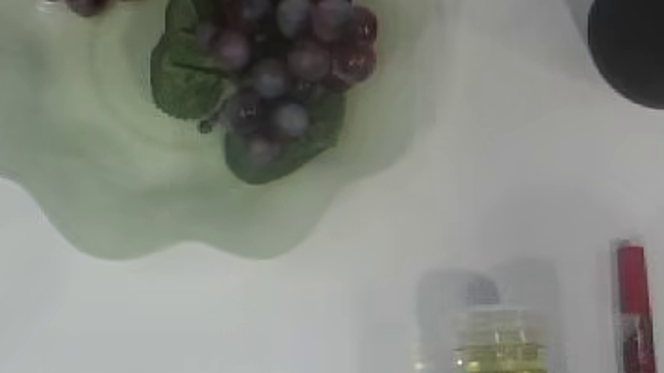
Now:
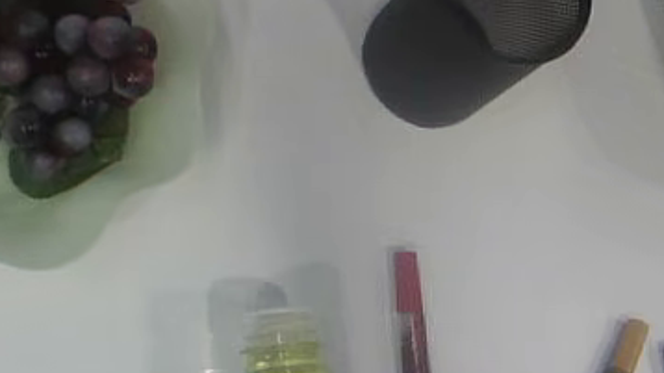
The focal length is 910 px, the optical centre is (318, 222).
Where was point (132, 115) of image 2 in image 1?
[349, 100]
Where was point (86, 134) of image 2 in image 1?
[303, 119]
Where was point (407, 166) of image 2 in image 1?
[635, 152]
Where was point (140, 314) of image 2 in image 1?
[348, 304]
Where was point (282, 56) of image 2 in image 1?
[500, 33]
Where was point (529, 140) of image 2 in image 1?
out of view
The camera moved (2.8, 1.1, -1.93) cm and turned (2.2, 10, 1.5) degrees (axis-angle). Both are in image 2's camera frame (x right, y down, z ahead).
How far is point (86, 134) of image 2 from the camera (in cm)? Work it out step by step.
Same point in image 1: (303, 119)
Lens distortion: small
Without the rotation = (303, 119) rotated by (-2.2, -10, -1.5) degrees = (140, 155)
Disparity in x = 140 - 86 = 54 px
Pixels from centre = 140 - 318 = -178 px
Depth = (focal length * move right - pixels from centre * move ahead) / disparity = (910 * 2.8 - (-178) * (-1.93)) / 54 = (2548 - 343.54) / 54 = 2204.46 / 54 = 40.8 cm
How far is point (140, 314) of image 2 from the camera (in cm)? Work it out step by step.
Same point in image 1: (348, 304)
Lens distortion: small
Without the rotation = (348, 304) rotated by (-2.2, -10, -1.5) degrees = (191, 342)
Disparity in x = 191 - 140 = 51 px
Pixels from centre = 191 - 318 = -127 px
Depth = (focal length * move right - pixels from centre * move ahead) / disparity = (910 * 2.8 - (-127) * (-1.93)) / 51 = (2548 - 245.11) / 51 = 2302.89 / 51 = 45.2 cm
